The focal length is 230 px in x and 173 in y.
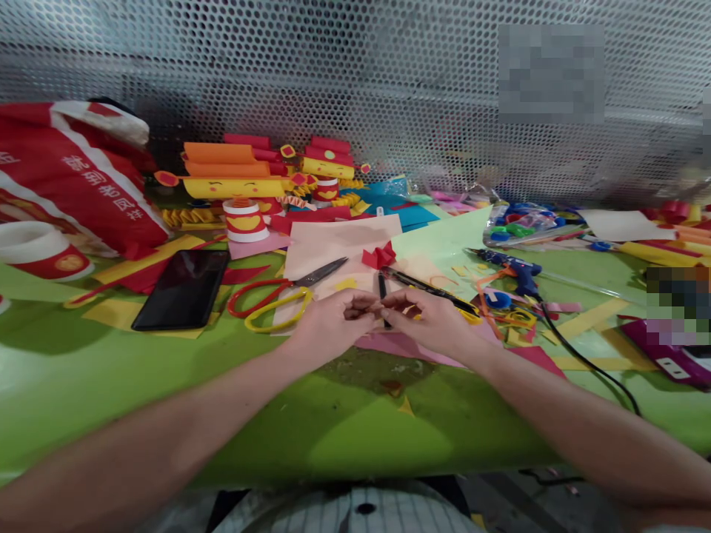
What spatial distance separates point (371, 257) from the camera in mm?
386

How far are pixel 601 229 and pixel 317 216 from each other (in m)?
0.69

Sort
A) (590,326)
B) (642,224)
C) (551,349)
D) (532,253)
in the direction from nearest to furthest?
(551,349), (590,326), (532,253), (642,224)

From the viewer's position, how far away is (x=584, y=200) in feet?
2.23

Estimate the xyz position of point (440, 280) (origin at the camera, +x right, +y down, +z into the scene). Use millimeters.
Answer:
(132, 29, 362)

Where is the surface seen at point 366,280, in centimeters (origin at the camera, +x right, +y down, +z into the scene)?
(1.7, 3.0, 36.1)

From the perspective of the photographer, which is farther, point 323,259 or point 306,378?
point 323,259

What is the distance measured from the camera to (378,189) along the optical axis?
0.56 m

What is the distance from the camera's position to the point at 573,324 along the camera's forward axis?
0.34 m

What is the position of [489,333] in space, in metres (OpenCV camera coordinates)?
(0.181, 0.121, 0.314)

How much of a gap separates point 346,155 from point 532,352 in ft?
1.75

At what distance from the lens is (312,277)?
0.35 m

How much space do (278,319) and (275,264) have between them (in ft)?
0.43

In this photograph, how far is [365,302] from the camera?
0.26 m

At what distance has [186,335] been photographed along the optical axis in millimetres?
270

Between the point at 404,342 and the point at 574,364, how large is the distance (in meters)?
0.21

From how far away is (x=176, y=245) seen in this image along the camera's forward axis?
378 millimetres

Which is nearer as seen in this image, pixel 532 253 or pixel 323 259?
pixel 323 259

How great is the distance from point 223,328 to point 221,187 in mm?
268

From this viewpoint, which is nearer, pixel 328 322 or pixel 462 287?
pixel 328 322

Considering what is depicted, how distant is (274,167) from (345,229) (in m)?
0.18

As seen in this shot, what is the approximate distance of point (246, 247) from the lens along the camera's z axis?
406 millimetres

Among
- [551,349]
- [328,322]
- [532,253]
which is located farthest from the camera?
[532,253]
